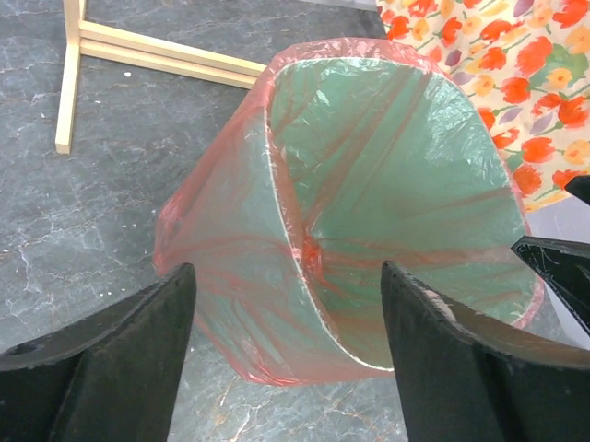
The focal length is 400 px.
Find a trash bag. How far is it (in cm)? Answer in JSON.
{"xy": [349, 177], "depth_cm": 40.2}
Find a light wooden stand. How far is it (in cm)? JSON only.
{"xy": [97, 40], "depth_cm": 45.2}
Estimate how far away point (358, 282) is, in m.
0.409
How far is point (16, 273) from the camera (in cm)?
37.6
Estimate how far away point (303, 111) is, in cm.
30.5
